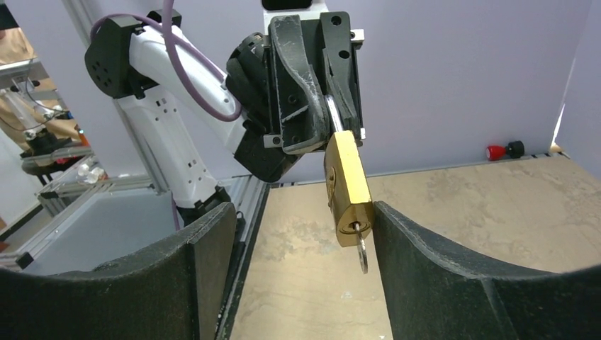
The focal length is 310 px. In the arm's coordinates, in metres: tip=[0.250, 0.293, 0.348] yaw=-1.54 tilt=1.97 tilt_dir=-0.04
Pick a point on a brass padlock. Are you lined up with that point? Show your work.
Brass padlock: pixel (349, 196)
Going straight down, the gripper lands: below the image
Gap right in the image ≈ 0.021 m
Gap up in the image ≈ -0.021 m (measured in the arm's xy plane; from this camera angle, the point appears above the landing spot)
Image right, in the arm's axes = (cos(yaw), sin(yaw)) = (cos(-1.54), sin(-1.54)) = (0.031, -1.000)
Image up, in the arm's axes = (-sin(yaw), cos(yaw)) = (1.000, 0.031)
Move = gap right × image right + gap up × image up = 0.021 × (0.031, -1.000) + (-0.021) × (1.000, 0.031) = (-0.020, -0.022) m
New position = tip + move = (0.250, 0.293) + (-0.020, -0.022) = (0.230, 0.271) m
Length of the move = √((-0.020)² + (-0.022)²) = 0.030 m
Lined up (within 0.02 m)? 0.030 ≥ 0.02, so no
